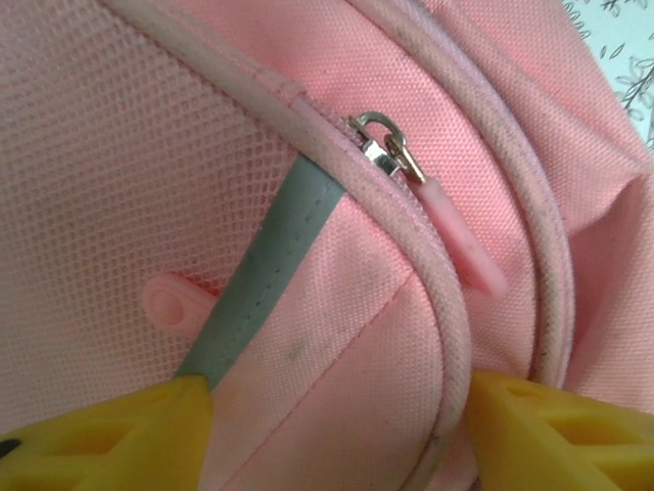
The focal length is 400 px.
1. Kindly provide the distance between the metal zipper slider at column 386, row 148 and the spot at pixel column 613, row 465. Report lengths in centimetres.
They're about 6.2 centimetres apart.
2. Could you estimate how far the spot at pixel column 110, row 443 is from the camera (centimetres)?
The camera is 7.2 centimetres from the spot at pixel column 110, row 443.
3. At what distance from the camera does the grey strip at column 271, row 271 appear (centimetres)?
About 7.5 centimetres from the camera.
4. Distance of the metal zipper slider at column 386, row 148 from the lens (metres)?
Looks like 0.075 metres.
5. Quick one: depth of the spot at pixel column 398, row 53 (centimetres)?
Estimated at 7.9 centimetres.
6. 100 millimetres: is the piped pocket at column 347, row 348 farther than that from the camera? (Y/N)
N.
